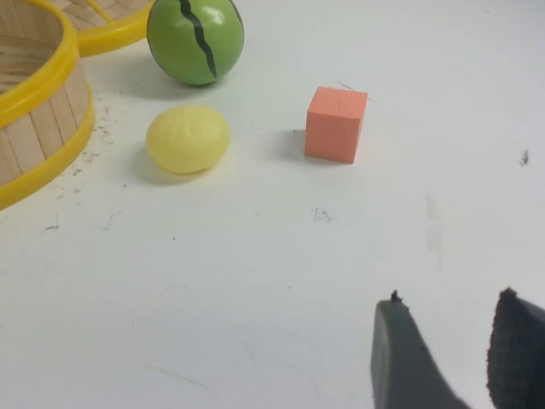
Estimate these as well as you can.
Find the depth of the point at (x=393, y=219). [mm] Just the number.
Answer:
306
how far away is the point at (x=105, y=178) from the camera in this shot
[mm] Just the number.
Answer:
334
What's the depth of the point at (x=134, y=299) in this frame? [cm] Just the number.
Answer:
26.1
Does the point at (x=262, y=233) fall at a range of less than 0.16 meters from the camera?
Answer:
No.
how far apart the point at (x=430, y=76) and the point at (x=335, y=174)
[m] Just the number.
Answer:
0.155
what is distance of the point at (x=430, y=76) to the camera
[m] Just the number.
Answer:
0.432
